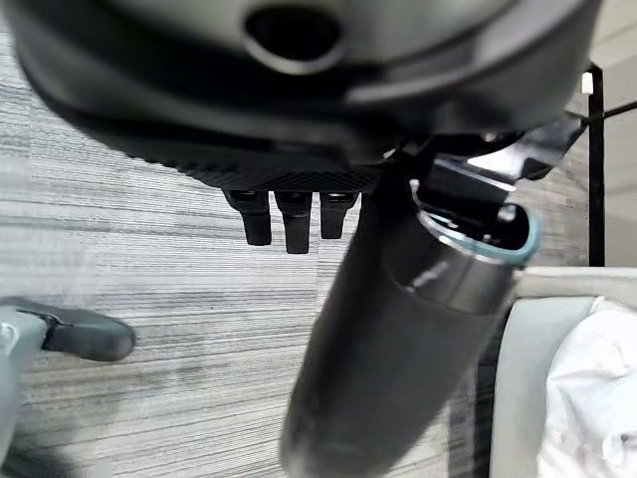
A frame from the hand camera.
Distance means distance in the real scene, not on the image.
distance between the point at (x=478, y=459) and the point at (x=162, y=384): 33.7 in
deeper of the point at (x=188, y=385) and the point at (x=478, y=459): the point at (x=478, y=459)
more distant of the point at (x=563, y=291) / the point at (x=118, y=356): the point at (x=563, y=291)
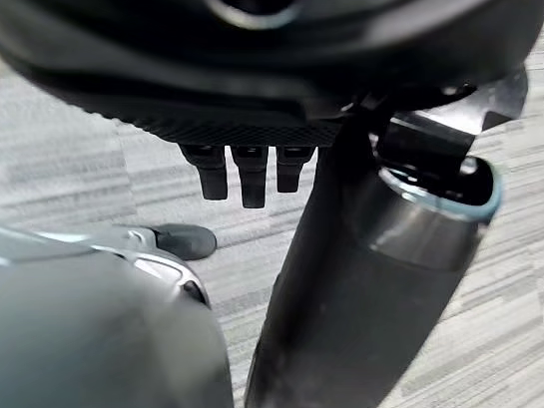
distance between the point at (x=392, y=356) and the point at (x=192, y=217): 20.5 in
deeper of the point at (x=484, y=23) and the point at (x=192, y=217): the point at (x=192, y=217)
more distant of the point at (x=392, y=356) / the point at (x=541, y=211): the point at (x=541, y=211)
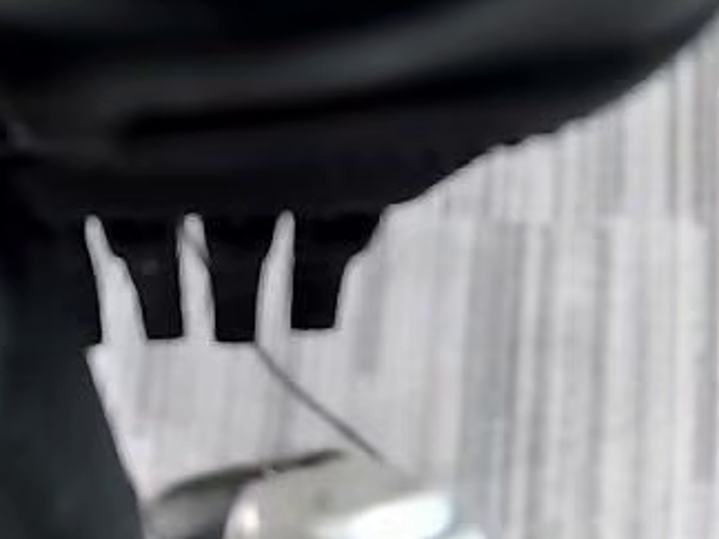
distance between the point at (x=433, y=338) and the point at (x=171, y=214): 23.9 in
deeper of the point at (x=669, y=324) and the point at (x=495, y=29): the point at (x=669, y=324)
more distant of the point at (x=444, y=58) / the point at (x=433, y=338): the point at (x=433, y=338)
